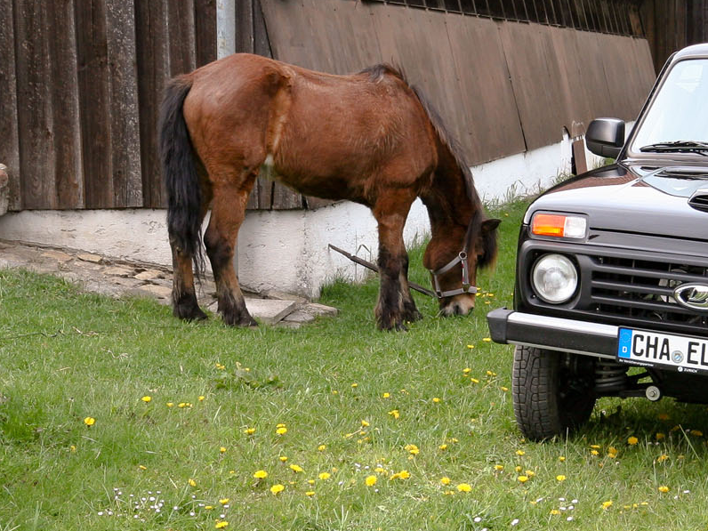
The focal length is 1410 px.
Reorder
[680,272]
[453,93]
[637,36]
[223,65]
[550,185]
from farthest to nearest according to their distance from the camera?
[637,36] > [550,185] > [453,93] > [223,65] > [680,272]

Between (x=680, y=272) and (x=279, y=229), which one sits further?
(x=279, y=229)

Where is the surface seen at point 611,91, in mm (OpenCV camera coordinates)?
(3984, -2708, 21563)

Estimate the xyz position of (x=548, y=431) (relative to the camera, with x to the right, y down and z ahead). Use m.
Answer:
(0.91, 0.78, 6.58)

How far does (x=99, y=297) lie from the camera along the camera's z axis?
10.3 metres

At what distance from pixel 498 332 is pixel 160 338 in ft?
10.7

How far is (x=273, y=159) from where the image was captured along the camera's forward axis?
959cm

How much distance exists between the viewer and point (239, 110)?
9316 mm

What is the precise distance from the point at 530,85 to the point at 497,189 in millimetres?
1813

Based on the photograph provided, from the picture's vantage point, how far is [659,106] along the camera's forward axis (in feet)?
23.5

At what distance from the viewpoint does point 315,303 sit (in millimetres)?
10511

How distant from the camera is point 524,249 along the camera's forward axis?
633cm

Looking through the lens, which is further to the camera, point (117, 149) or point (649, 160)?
point (117, 149)

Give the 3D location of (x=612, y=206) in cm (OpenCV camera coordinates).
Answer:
(114, -26, 614)

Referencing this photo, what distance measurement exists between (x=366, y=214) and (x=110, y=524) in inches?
277

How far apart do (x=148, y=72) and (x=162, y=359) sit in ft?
11.5

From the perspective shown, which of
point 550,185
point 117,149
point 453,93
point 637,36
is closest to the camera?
point 117,149

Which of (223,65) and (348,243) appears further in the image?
(348,243)

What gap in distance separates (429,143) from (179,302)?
2.06 metres

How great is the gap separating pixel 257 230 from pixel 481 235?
1860mm

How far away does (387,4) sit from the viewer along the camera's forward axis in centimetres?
1277

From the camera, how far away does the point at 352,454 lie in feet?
20.9

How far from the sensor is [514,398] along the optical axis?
6.52m
